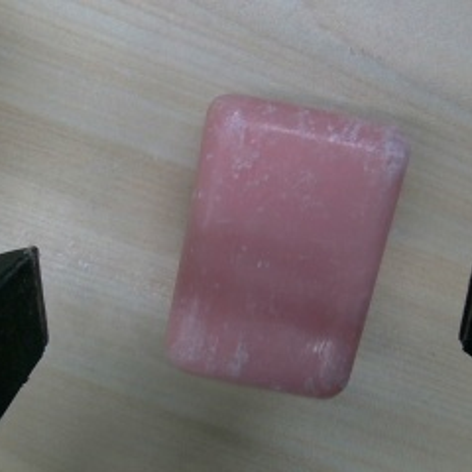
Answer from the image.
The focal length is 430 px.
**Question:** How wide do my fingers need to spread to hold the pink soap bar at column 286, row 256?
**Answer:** 5.1cm

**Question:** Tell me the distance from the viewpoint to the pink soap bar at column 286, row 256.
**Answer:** 10.9cm

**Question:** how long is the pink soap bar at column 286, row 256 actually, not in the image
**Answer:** 7.5cm

